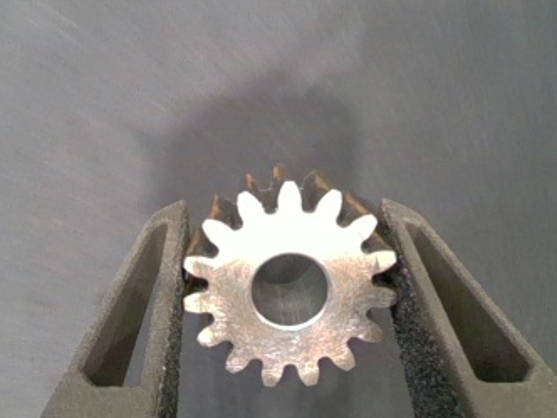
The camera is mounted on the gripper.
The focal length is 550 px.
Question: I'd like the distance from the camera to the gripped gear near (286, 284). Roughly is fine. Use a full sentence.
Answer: The camera is separated from the gripped gear near (286, 284) by 0.12 m.

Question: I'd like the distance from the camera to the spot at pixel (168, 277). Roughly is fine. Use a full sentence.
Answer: The camera is separated from the spot at pixel (168, 277) by 0.09 m.

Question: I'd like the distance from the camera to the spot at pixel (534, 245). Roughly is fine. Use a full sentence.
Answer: The camera is separated from the spot at pixel (534, 245) by 0.16 m.

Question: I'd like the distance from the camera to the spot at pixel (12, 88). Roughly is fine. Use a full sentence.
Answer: The camera is separated from the spot at pixel (12, 88) by 0.15 m.

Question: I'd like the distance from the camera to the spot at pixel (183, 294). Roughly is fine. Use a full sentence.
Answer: The camera is separated from the spot at pixel (183, 294) by 0.10 m.

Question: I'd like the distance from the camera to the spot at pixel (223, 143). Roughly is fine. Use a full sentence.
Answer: The camera is separated from the spot at pixel (223, 143) by 0.15 m.

